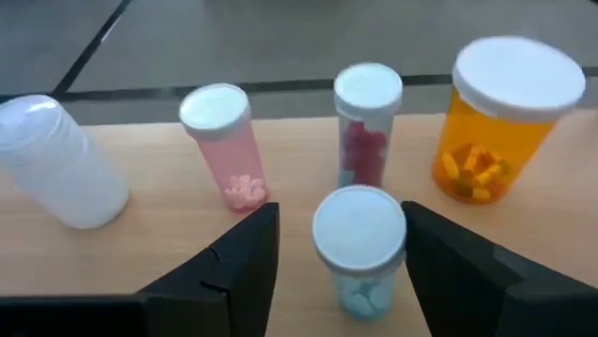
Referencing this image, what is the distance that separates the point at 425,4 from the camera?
78.82 inches

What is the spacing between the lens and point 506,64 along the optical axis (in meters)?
0.128

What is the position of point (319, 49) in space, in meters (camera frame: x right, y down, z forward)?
(0.108, -0.625, 1.817)

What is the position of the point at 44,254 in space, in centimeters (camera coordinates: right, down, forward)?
(-12.2, 4.1, 17.3)

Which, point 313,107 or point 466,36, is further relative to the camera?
point 466,36

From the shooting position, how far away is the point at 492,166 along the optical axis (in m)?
0.145

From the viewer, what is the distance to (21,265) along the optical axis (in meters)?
0.170

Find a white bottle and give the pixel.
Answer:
(51, 164)

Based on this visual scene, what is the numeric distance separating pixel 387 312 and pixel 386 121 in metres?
0.077

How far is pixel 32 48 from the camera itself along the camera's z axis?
2.081 metres

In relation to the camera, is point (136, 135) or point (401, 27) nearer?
point (136, 135)

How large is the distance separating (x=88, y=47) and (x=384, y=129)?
2.366m

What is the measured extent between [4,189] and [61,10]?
2.804 meters

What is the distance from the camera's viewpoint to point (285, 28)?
197.5cm

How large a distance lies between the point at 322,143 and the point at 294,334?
10.2cm

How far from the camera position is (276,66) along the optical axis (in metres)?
1.753

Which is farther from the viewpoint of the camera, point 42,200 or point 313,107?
point 313,107

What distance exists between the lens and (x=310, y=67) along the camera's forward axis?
67.78 inches
